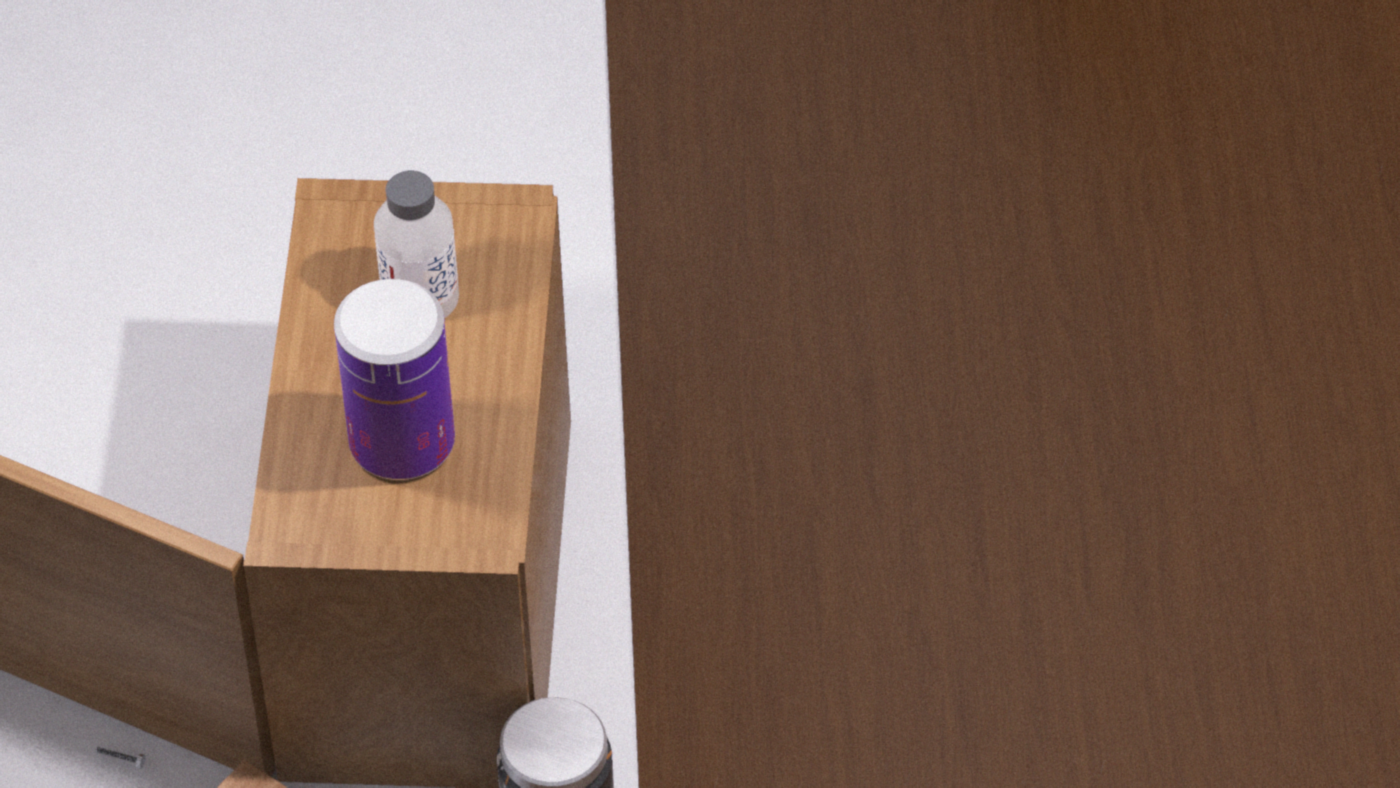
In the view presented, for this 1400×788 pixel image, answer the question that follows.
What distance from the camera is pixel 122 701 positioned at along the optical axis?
2940 millimetres

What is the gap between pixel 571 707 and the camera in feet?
9.304

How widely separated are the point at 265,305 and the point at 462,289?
1.115 ft

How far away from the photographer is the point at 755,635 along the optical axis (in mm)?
4121

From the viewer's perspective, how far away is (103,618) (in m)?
2.869

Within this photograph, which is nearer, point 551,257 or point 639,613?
point 551,257

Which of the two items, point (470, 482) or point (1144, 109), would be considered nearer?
point (470, 482)

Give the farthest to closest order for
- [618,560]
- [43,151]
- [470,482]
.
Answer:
[43,151] > [618,560] > [470,482]

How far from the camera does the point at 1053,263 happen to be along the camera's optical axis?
4391 millimetres

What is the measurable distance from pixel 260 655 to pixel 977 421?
1551 mm

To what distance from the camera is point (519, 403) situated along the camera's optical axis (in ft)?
9.263

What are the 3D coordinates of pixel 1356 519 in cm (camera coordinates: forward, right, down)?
(419.3, 60.9, 11.6)

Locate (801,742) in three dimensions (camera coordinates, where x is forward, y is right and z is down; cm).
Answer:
(404.8, 9.1, 31.2)

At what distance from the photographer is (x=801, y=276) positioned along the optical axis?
14.388 feet

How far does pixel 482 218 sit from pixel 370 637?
0.972 feet

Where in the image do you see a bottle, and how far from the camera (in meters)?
(417, 237), 2.803 meters

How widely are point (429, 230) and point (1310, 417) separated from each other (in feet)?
5.403

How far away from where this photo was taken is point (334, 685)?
2844 mm
